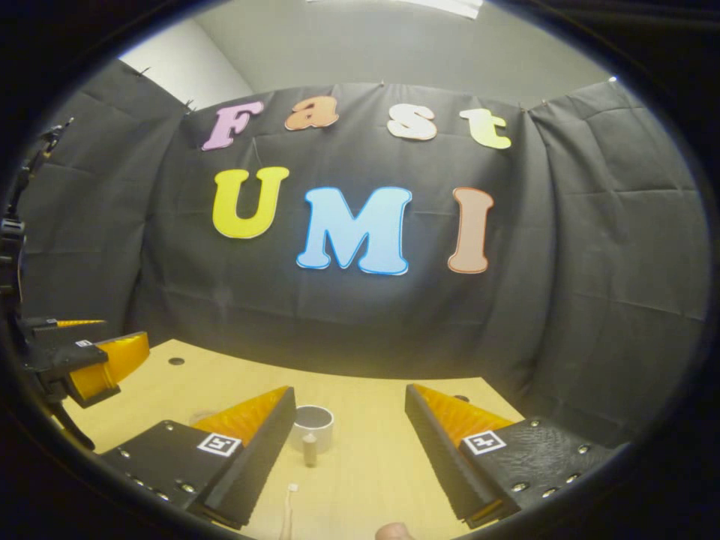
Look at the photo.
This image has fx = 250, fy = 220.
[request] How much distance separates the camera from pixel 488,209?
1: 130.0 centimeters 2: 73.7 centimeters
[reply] 2
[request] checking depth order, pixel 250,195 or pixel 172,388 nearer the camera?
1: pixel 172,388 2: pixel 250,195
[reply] 1
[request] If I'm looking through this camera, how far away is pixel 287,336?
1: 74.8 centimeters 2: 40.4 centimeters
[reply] 1
